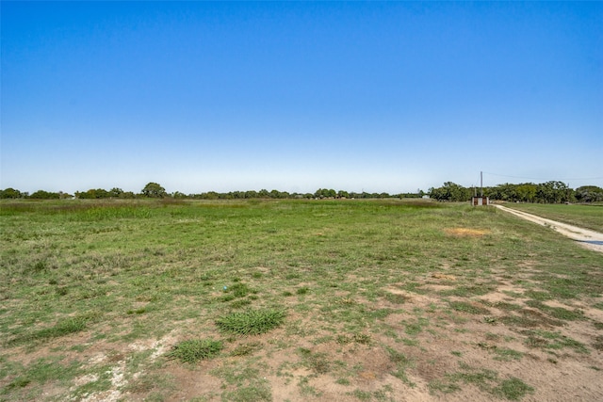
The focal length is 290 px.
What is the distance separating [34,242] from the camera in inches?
540

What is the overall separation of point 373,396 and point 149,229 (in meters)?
19.6

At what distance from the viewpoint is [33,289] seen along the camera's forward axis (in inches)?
275

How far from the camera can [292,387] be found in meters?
3.28

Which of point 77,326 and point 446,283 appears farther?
point 446,283

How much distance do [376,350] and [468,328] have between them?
177cm

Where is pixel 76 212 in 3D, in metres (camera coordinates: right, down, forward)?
(-25.16, 1.27, 32.78)

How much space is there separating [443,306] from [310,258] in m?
5.21

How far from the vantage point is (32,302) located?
611 centimetres

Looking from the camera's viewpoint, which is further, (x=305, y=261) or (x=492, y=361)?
(x=305, y=261)

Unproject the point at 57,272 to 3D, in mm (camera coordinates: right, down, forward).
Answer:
(-7080, 2073, 8477)

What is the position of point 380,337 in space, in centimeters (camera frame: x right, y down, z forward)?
(118, 205, 439)

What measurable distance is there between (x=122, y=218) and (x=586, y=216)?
4784cm

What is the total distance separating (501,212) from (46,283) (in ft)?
150

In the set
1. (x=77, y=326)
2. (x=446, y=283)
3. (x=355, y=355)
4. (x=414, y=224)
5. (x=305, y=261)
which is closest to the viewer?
(x=355, y=355)

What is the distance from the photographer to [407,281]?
7336mm

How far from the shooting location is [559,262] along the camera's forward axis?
9406 millimetres

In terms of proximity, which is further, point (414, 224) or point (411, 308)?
point (414, 224)

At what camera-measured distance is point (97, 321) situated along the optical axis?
16.9 ft

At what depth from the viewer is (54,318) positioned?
5.28 m

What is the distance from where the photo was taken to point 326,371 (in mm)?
3566

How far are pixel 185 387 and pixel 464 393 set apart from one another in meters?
3.07

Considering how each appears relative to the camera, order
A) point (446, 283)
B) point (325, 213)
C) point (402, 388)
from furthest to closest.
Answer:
point (325, 213), point (446, 283), point (402, 388)
